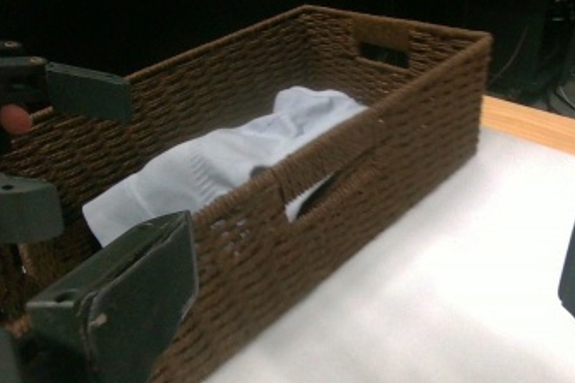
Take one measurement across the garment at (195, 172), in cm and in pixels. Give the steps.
Physical span ≈ 27.6 cm
Edge pixels: (92, 232), (337, 92)
Span in the image = √((337 − 92)² + (232 − 92)²) = 282 px
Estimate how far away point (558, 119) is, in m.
0.445
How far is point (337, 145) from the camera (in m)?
0.240
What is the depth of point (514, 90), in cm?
154.4
